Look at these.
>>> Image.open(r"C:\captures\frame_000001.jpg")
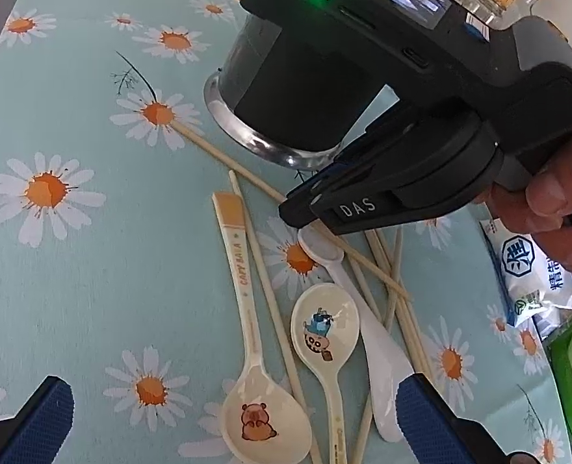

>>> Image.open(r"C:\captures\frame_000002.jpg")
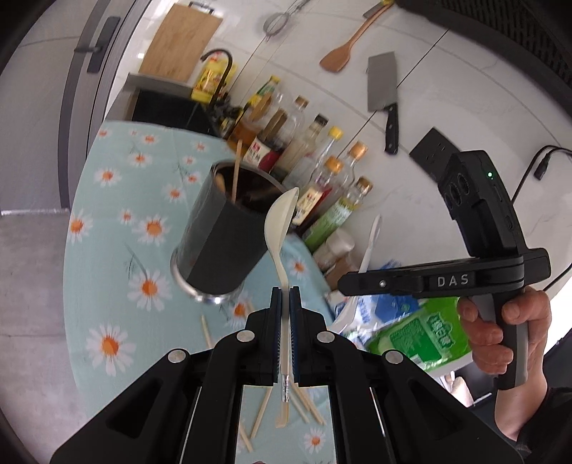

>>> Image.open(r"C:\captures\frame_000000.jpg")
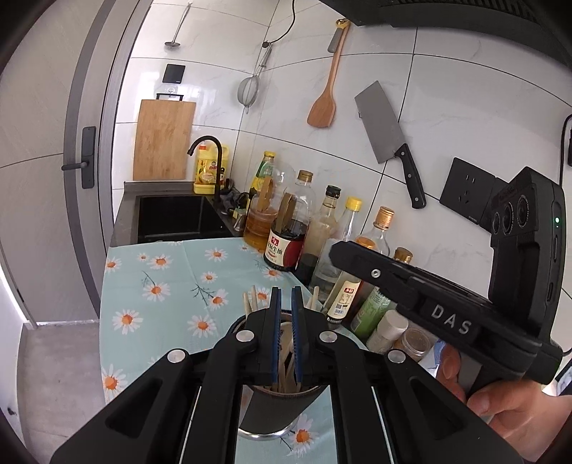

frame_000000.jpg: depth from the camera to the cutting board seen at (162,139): 30.0 in
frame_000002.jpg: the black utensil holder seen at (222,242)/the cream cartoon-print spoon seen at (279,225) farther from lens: the black utensil holder
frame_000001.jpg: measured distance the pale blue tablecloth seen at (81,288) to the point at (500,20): 18.7 in
